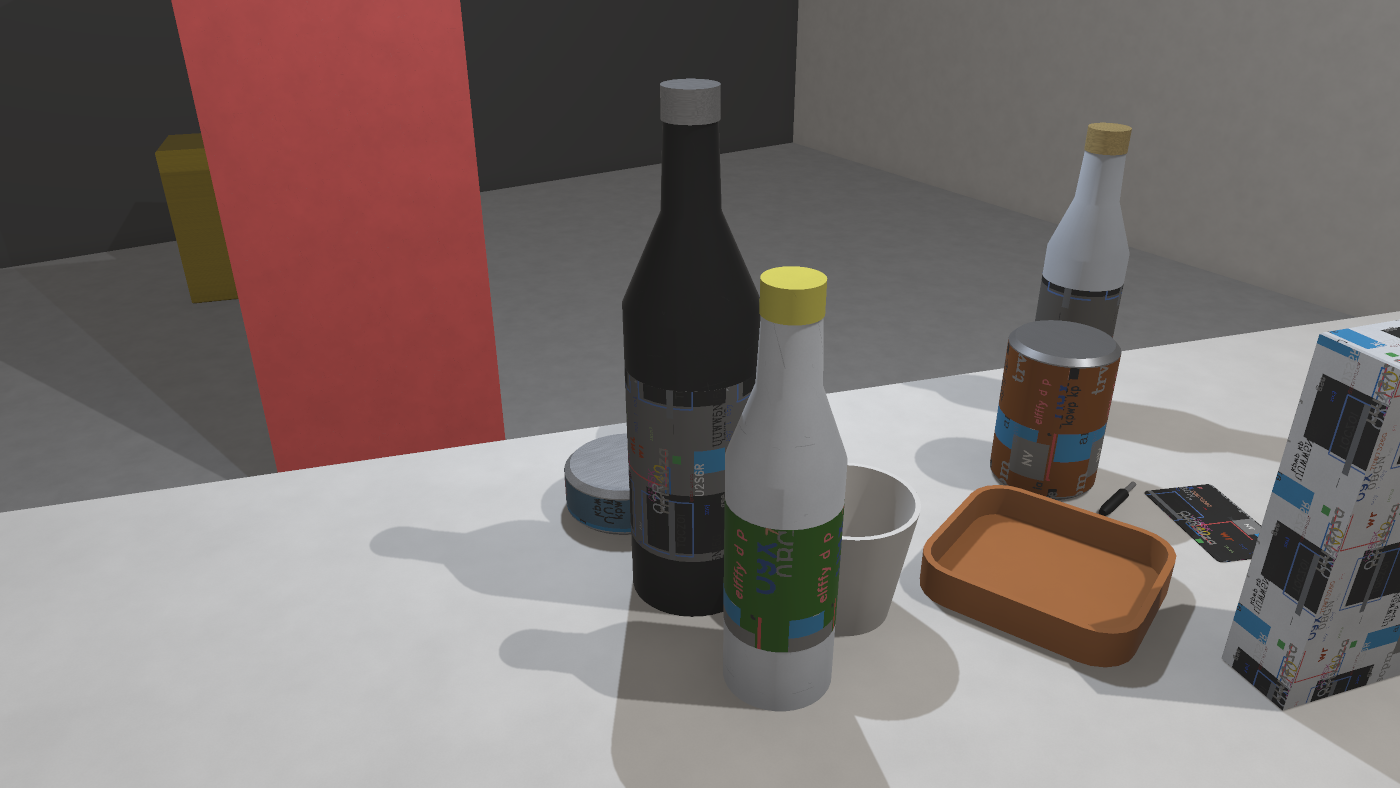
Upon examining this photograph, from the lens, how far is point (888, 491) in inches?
23.49

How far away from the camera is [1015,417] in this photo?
695 millimetres

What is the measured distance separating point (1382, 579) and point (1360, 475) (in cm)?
7.8

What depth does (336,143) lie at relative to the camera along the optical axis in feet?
5.79

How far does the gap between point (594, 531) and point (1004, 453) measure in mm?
295

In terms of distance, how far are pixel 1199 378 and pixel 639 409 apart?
0.58m

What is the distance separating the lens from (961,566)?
0.64m

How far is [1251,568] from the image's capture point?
53.2 cm

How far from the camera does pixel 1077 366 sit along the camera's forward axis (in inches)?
25.88

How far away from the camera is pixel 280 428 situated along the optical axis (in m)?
1.96

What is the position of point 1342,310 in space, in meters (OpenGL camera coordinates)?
(1.907, 0.248, -2.972)

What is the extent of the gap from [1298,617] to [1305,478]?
74mm

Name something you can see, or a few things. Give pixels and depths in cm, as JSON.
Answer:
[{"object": "can", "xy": [1054, 407], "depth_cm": 67.3}, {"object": "bottle", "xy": [686, 364], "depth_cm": 52.1}]

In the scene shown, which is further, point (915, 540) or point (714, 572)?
point (915, 540)

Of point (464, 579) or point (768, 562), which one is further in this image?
point (464, 579)

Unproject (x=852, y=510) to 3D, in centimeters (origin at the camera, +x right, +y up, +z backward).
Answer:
(9.3, -7.1, -61.3)

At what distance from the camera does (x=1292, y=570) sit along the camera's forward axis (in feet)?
1.66

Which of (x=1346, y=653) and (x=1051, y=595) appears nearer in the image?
(x=1346, y=653)
